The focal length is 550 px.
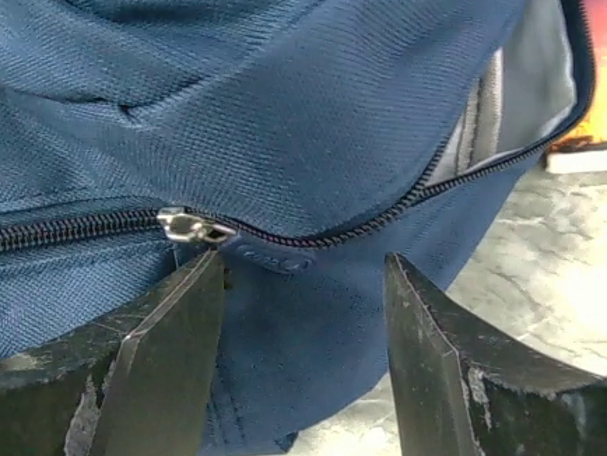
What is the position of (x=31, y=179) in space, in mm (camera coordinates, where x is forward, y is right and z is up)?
(135, -66, 12)

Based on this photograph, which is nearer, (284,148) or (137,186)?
(284,148)

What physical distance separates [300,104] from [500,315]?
17.1cm

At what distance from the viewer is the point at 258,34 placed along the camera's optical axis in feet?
0.324

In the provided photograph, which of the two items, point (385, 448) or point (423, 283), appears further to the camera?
point (385, 448)

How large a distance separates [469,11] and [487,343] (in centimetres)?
7.5

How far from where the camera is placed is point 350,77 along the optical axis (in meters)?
0.104

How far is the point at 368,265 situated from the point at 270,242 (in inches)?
1.26

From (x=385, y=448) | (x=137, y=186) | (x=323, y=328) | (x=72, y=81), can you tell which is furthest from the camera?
(x=385, y=448)

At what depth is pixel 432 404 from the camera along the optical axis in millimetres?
82

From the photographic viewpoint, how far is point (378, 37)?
0.105 metres

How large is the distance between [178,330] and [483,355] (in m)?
0.056

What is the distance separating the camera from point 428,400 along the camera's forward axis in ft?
0.281

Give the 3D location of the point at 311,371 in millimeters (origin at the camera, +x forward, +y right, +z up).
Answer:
(164, 2, -42)

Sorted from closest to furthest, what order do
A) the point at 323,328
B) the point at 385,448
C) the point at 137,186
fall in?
the point at 137,186, the point at 323,328, the point at 385,448

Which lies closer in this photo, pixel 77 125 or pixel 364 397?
pixel 77 125

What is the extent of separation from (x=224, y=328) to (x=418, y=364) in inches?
2.81

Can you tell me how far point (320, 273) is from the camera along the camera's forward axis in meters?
0.149

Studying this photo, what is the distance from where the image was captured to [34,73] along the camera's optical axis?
105 mm

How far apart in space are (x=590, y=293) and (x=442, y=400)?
18.3cm

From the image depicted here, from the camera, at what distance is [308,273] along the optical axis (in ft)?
0.487

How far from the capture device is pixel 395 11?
10.5 centimetres

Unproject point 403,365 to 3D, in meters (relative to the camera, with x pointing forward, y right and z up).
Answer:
(0.111, 0.020, -0.028)
